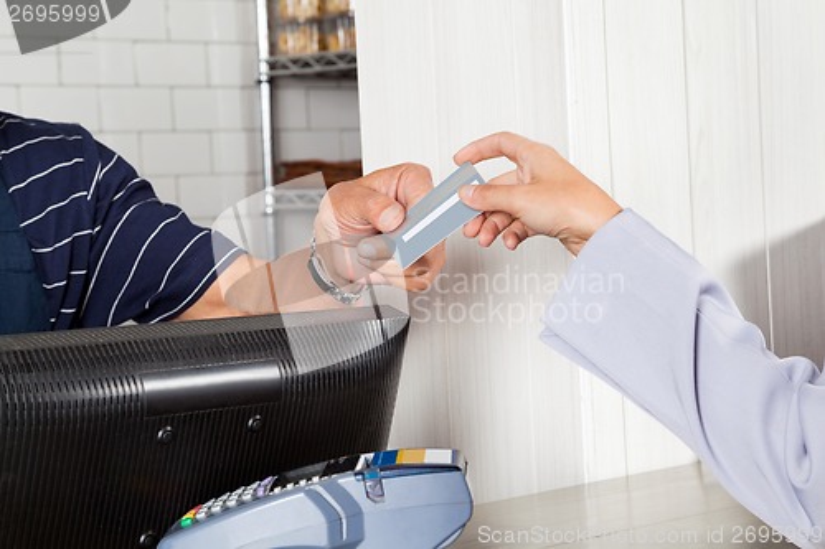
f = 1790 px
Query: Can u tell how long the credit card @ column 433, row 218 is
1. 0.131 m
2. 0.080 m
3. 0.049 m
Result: 2
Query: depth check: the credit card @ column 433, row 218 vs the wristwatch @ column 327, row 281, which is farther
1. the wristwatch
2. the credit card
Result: 1
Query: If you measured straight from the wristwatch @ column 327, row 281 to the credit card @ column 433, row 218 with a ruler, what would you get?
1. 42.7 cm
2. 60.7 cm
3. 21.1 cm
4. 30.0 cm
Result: 4
